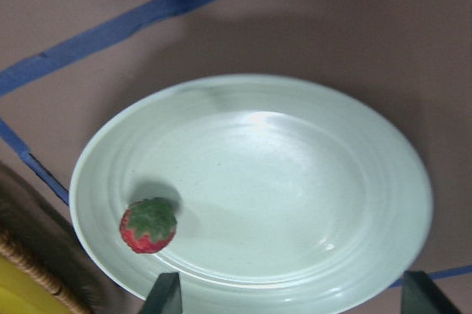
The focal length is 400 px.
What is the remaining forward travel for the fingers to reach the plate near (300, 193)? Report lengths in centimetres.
I'd say 7.4 cm.

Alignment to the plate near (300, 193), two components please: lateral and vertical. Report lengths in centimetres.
I'd say 0.9 cm to the right and 1.9 cm up.

